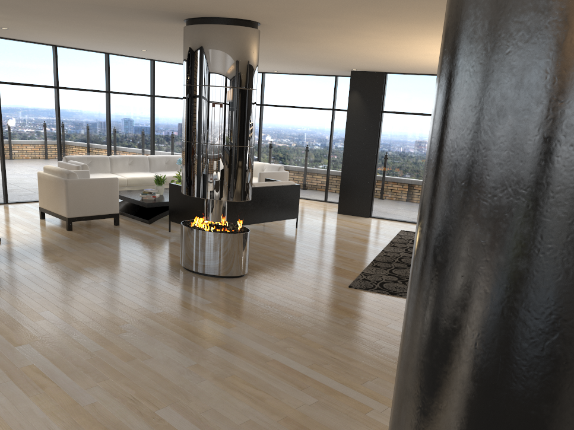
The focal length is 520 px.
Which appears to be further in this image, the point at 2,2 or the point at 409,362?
the point at 2,2

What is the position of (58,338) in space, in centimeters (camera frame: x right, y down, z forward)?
(-182, 98, 413)

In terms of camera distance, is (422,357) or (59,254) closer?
(422,357)

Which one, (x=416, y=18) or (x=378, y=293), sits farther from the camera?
(x=378, y=293)

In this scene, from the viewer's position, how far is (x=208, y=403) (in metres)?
3.33

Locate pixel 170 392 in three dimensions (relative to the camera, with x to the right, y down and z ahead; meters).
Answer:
(-0.78, 1.19, 3.43)

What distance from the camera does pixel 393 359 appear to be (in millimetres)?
4141

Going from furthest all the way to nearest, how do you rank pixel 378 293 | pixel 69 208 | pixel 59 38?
pixel 59 38 > pixel 69 208 > pixel 378 293

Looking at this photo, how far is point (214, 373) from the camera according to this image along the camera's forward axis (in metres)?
3.72

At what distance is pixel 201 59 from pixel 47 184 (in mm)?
3749

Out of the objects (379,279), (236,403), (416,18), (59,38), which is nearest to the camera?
(236,403)

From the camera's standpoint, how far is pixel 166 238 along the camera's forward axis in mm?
7596

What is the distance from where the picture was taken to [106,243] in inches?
280

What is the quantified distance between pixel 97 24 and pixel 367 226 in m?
5.37

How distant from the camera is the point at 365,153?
10.2m

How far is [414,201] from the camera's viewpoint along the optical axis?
1011 centimetres

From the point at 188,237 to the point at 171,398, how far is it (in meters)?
2.86

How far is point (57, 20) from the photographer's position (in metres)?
6.50

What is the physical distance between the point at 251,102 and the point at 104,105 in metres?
5.73

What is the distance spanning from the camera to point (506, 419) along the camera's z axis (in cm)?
94

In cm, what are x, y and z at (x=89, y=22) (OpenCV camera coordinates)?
(-236, -228, 650)

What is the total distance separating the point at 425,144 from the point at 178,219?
4.88 m

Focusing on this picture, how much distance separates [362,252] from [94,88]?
614 centimetres
